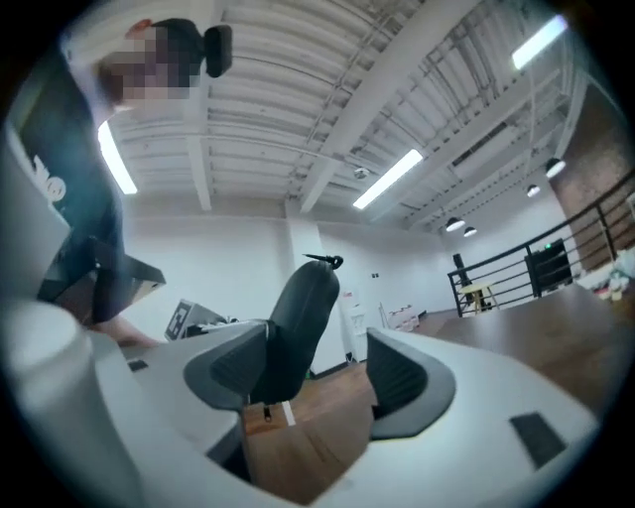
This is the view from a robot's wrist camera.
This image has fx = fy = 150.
<question>What depth does the camera see the spot at [375, 151] at? Use m. Digits only.</question>
<answer>2.04</answer>
<question>how far away is the spot at [355, 255] from the camera in this shot
Use m. Digits only.</question>
<answer>3.23</answer>
<question>I'd like the distance from the camera to the spot at [296, 241]. Use m. Digits only.</question>
<answer>2.48</answer>
